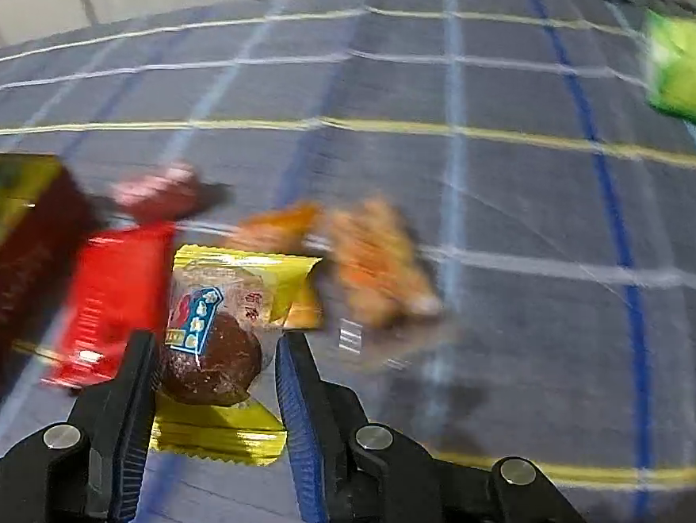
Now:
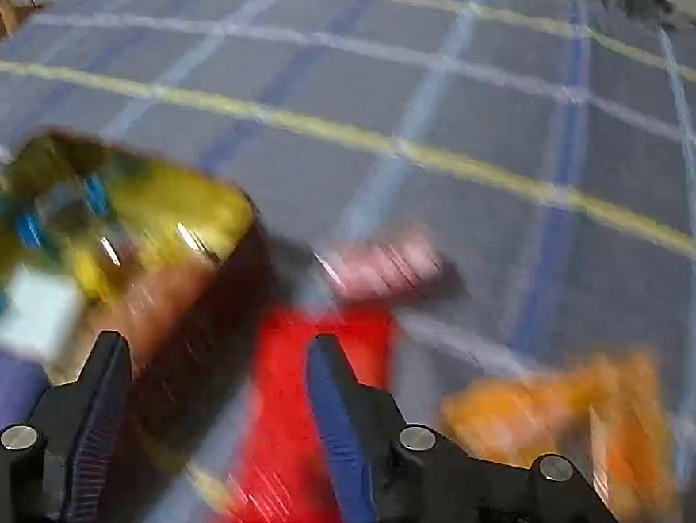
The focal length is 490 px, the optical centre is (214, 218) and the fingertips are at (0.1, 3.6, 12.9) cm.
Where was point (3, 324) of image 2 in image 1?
out of view
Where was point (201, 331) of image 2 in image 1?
[42, 260]
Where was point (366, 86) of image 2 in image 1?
[175, 89]
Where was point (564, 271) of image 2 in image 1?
[314, 168]
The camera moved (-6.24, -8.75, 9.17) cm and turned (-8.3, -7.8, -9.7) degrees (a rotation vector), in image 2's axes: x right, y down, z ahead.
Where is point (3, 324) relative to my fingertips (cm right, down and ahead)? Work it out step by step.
Match in image 1: out of view, so can't triangulate
Depth by eye ≈ 24.9 cm
Right of the camera ≈ -11.7 cm
Down from the camera ≈ 5.9 cm
From the fingertips = (right, down, depth) − fingertips = (-11.7, 5.9, 24.9) − (0.1, 3.6, 12.9) = (-11.8, 2.3, 12.0) cm
Between the fingers? no
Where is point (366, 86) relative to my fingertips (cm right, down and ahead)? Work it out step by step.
Match in image 1: (175, 89)
Lens distortion: too large to triangulate
Depth by eye ≈ 33.4 cm
Right of the camera ≈ 11.0 cm
Down from the camera ≈ -9.5 cm
From the fingertips = (right, down, depth) − fingertips = (11.0, -9.5, 33.4) − (0.1, 3.6, 12.9) = (10.9, -13.1, 20.5) cm
Between the fingers? no
